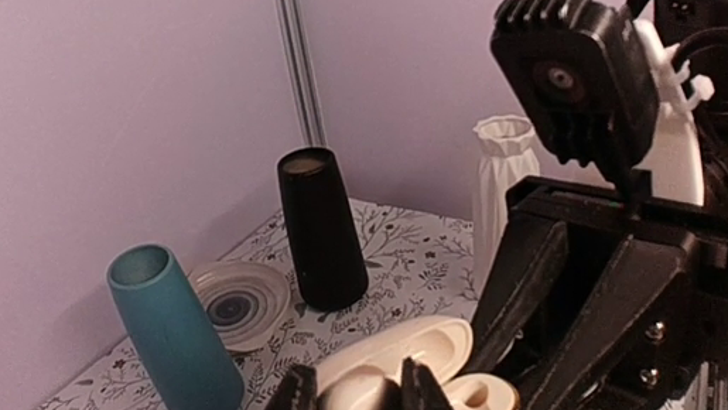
**Can you confirm whether the teal cup at <175, 337> is to the right of the gripper? Yes or no?**
No

**Does the gripper overshoot the teal cup at <175, 337> with its fingertips when it advances 10cm in its pointing direction? Yes or no?**
No

